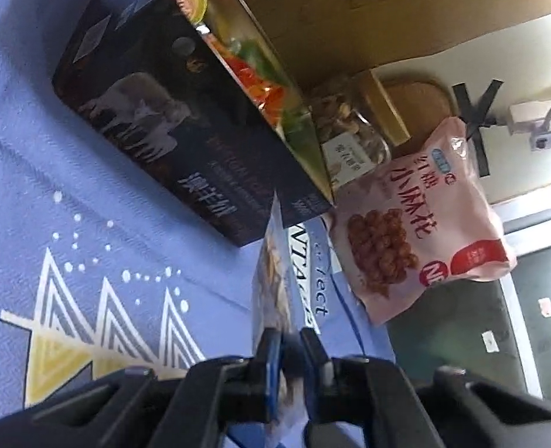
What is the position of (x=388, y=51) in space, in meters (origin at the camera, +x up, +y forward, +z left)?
(0.195, 0.451, -0.125)

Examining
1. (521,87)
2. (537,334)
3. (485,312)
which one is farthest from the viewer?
(485,312)

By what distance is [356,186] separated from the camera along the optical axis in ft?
1.891

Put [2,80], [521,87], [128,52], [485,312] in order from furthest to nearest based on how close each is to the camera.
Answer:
[485,312], [521,87], [128,52], [2,80]

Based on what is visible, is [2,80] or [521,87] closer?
[2,80]

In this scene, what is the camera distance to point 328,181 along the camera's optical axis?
0.345 meters

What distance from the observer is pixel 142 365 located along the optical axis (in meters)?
0.204

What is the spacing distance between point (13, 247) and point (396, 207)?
474 mm

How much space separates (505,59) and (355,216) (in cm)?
28.9

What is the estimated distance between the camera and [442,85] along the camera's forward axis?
50.3cm

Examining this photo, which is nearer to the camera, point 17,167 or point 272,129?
point 17,167

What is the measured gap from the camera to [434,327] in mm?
728

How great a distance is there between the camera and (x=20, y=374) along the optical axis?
0.138 metres

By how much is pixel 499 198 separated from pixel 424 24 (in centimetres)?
44.8

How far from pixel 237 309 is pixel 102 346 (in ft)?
0.434

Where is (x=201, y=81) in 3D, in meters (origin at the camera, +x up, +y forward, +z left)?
(0.073, 0.214, 0.038)

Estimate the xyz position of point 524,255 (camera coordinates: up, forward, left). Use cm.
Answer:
(-5.6, 70.0, -45.2)

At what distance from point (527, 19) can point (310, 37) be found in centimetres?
25.5

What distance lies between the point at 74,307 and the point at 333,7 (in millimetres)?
372

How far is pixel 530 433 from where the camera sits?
6.1cm

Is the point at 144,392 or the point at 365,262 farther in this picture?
the point at 365,262

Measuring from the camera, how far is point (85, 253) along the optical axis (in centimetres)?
19.3

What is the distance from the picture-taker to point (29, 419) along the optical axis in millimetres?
65
